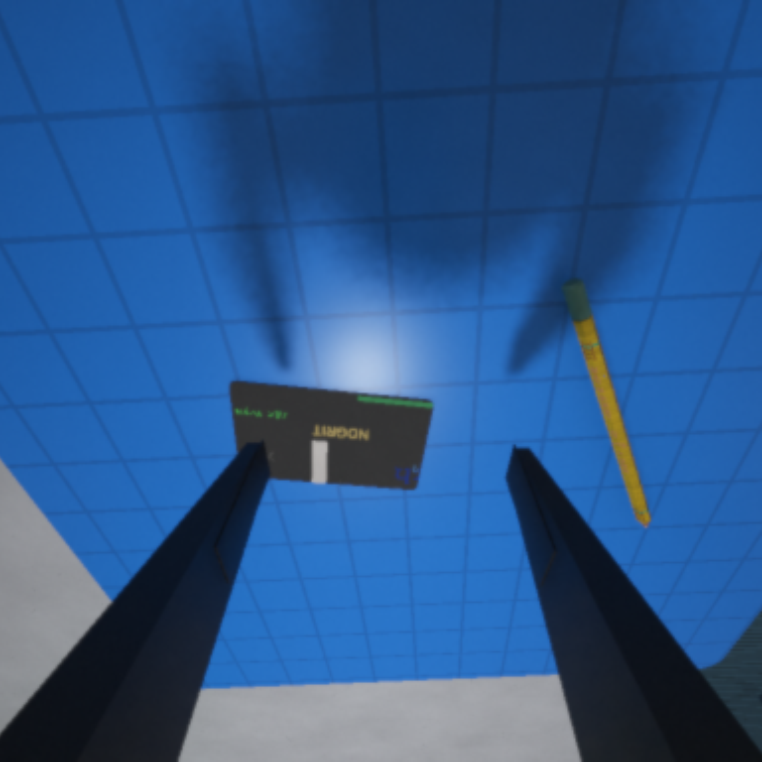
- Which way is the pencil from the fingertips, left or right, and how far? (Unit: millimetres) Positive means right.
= +88
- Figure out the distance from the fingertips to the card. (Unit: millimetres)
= 47
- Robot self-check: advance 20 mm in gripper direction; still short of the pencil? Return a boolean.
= true
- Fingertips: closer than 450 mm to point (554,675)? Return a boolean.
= true
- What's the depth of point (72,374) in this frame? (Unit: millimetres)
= 153
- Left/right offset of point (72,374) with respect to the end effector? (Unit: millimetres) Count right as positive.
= -129
